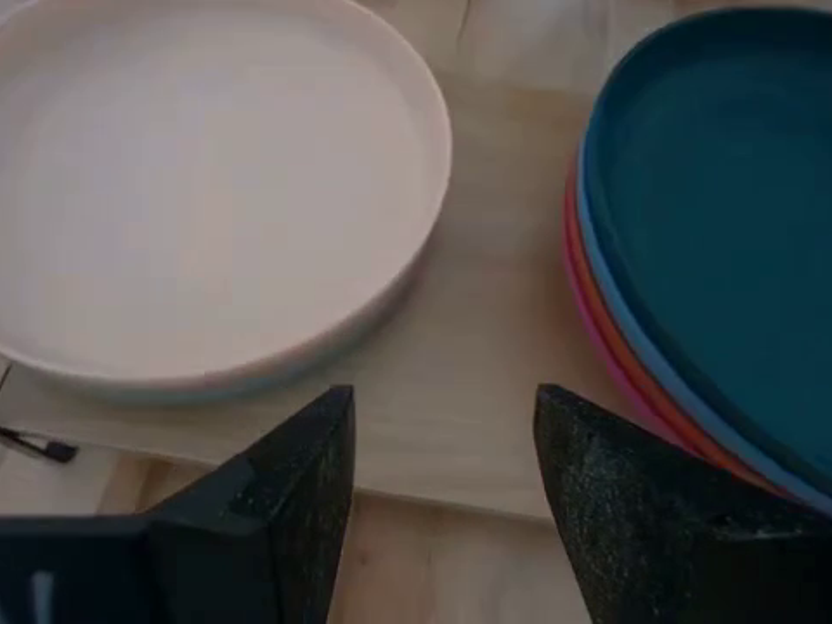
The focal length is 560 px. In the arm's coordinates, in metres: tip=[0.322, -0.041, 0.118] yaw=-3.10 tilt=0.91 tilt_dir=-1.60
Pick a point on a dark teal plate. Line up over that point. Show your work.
Dark teal plate: pixel (770, 146)
Spot straight below the gripper: (413, 509)
Gap right in the picture ≈ 0.139 m
Gap up in the picture ≈ 0.133 m
Picture right, in the arm's axes = (cos(yaw), sin(yaw)) = (cos(-3.10), sin(-3.10)) = (-0.999, -0.042)
Picture up, in the arm's axes = (-sin(yaw), cos(yaw)) = (0.042, -0.999)
Move = gap right × picture right + gap up × picture up = 0.139 × (-0.999, -0.042) + 0.133 × (0.042, -0.999) = (-0.133, -0.139) m
Target = tip + move = (0.322, -0.041) + (-0.133, -0.139) = (0.189, -0.180) m
Length of the move = √((-0.133)² + (-0.139)²) = 0.192 m
Already lined up (within 0.02 m)? 0.192 ≥ 0.02, so no
